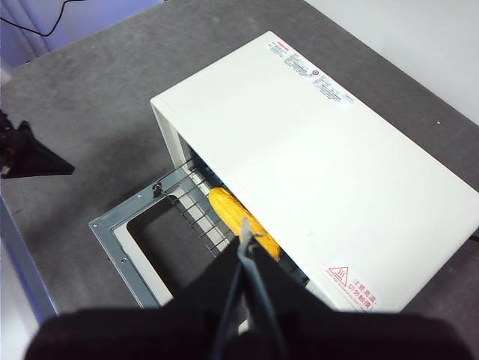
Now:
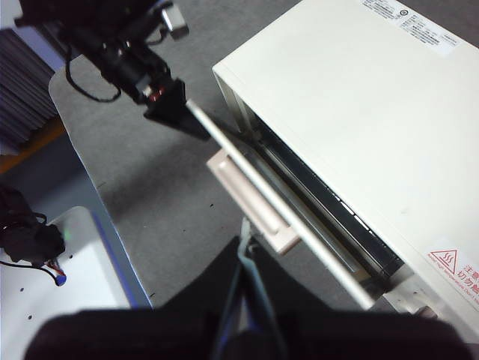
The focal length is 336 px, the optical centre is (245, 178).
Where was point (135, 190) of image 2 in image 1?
[57, 217]
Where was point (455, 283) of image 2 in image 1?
[346, 294]
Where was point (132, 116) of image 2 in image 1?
[57, 142]
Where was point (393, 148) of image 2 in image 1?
[301, 183]
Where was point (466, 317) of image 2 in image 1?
hidden
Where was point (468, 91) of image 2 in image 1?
[357, 139]
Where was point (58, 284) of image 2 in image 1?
out of view
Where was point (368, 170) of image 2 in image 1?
[281, 200]
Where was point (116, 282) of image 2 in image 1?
[30, 315]
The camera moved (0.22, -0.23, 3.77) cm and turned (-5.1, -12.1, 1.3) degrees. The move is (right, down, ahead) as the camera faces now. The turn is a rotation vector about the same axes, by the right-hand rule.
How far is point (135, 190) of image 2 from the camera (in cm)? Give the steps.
Match in image 1: (57, 217)
Lens distortion: small
Without the rotation = (57, 217) rotated by (5.1, 12.1, -1.3) degrees = (143, 188)
Disparity in x = 143 - 135 = 8 px, too small to triangulate
Estimated depth ≈ 57.4 cm
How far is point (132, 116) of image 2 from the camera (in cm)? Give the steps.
Match in image 1: (57, 142)
Lens distortion: small
Without the rotation = (57, 142) rotated by (5.1, 12.1, -1.3) degrees = (139, 119)
Disparity in x = 139 - 132 = 7 px, too small to triangulate
Estimated depth ≈ 64.2 cm
